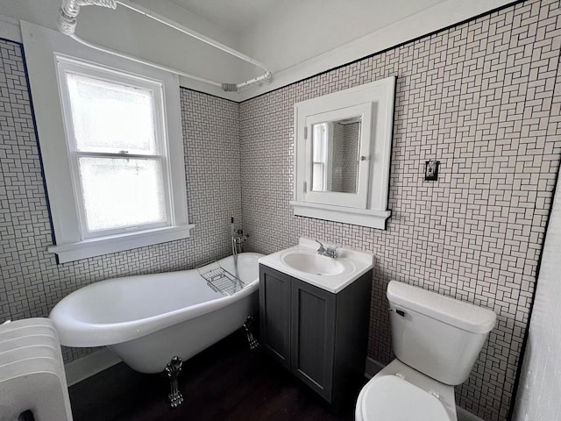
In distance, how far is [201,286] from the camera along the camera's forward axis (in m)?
2.13

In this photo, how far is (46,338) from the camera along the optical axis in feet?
2.59

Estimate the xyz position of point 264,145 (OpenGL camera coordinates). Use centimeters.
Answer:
(-16, 65, -222)

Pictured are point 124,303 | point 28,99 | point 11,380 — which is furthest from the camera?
point 124,303

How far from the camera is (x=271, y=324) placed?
168cm

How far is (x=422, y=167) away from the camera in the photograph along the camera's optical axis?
1333 mm

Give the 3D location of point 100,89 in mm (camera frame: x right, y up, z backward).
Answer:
(-1354, 912, -1677)

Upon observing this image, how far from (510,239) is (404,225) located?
48 cm

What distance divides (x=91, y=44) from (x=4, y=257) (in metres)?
1.47

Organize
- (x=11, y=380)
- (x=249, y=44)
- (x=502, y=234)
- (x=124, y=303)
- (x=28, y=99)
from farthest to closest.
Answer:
(x=249, y=44) → (x=124, y=303) → (x=28, y=99) → (x=502, y=234) → (x=11, y=380)

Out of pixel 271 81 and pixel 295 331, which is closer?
pixel 295 331

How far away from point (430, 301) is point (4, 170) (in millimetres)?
2588

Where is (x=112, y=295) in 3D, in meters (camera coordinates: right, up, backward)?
(-1.28, -0.65, -1.70)

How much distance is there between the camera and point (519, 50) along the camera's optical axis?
102 cm

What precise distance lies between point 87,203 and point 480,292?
264 centimetres

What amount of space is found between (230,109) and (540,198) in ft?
7.88

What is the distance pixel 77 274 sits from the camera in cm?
163

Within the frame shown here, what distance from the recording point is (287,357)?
1.59 meters

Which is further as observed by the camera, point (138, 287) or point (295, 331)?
point (138, 287)

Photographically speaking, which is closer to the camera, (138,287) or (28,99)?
(28,99)

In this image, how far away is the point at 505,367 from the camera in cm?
117

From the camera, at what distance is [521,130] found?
105cm

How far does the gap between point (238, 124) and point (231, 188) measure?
0.70 meters
